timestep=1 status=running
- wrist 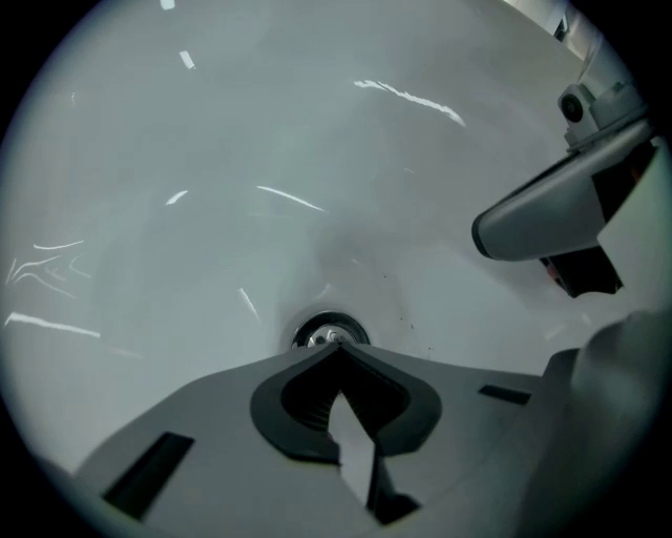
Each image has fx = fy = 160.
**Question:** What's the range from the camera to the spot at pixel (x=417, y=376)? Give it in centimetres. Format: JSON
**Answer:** {"answer_cm": 6.0}

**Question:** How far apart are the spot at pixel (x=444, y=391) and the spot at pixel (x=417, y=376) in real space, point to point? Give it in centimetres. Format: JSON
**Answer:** {"answer_cm": 1.4}

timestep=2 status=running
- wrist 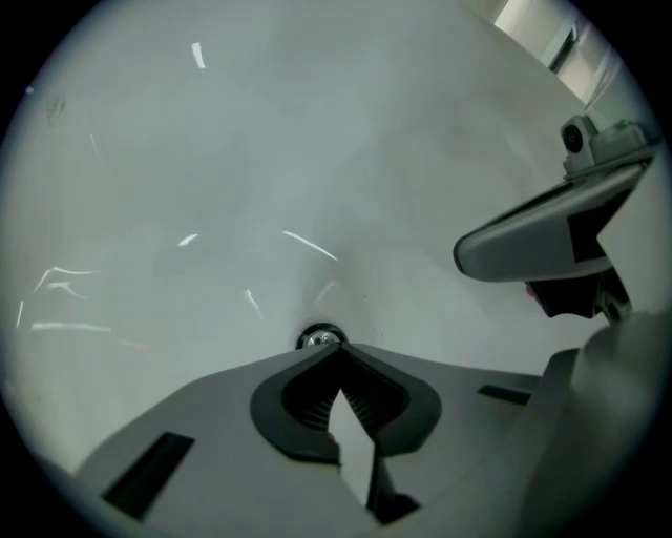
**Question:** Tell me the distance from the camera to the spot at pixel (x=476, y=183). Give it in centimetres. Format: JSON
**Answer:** {"answer_cm": 14.9}

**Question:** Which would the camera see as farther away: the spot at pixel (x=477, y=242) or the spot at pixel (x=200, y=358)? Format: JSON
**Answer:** {"answer": "spot at pixel (x=200, y=358)"}

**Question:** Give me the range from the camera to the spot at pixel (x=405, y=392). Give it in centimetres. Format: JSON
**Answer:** {"answer_cm": 5.1}

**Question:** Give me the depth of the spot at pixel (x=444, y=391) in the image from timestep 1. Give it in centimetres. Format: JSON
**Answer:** {"answer_cm": 4.8}

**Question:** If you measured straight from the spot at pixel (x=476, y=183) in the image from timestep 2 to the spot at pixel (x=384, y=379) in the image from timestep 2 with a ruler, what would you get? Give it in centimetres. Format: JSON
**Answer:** {"answer_cm": 23.8}

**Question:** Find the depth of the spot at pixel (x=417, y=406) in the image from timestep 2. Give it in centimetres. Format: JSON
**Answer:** {"answer_cm": 4.3}

